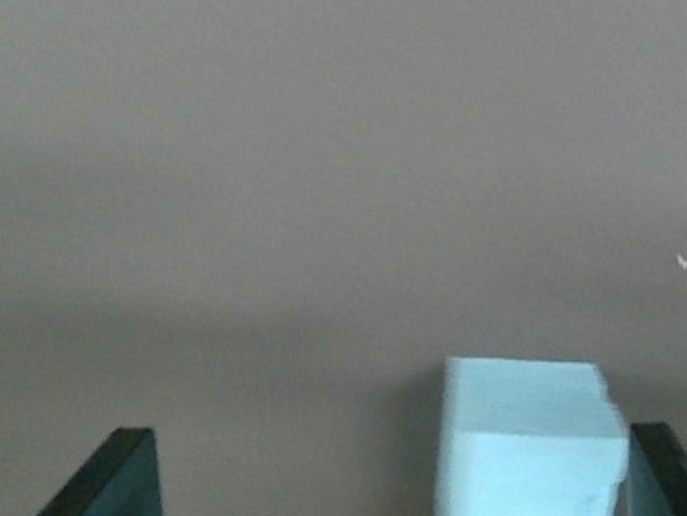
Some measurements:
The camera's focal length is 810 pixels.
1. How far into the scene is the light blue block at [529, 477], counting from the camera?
0.286 m
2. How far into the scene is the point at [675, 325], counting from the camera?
0.325 m
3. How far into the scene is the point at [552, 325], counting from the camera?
0.329 m
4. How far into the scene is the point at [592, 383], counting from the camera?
0.318 m
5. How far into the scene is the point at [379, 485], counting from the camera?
0.358 m
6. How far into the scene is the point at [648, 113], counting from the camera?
0.299 m
